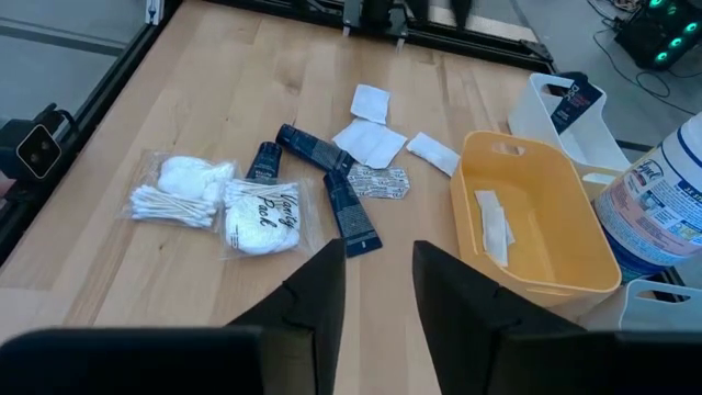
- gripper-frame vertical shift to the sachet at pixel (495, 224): down by 13.8cm
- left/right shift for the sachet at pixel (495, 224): right by 17.4cm
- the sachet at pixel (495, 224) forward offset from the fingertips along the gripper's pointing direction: 31.5cm
